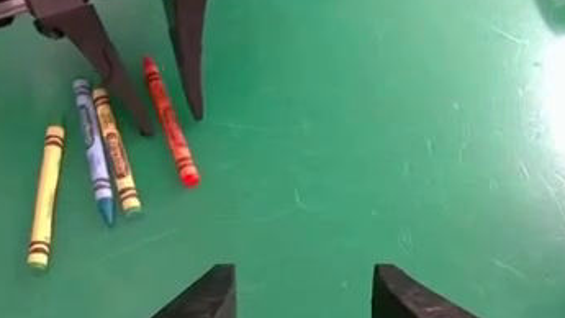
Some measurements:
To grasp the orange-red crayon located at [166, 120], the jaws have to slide left.
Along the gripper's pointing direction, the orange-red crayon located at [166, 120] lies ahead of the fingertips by 19.7 centimeters.
